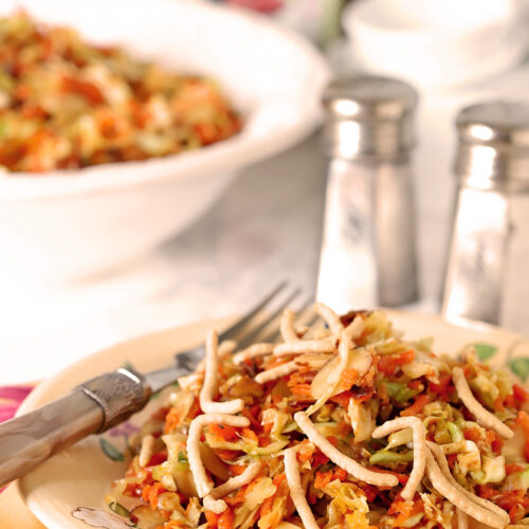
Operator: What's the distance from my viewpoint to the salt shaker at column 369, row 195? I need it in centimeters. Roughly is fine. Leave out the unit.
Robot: 61
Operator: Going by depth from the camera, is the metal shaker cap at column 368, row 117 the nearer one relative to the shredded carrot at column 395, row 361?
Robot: Nope.
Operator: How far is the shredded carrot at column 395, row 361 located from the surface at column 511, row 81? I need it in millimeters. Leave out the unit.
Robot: 270
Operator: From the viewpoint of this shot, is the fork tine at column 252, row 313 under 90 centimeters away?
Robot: Yep.
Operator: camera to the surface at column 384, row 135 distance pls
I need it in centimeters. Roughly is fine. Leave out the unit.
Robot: 59
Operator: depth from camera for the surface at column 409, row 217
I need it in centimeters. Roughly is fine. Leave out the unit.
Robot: 63
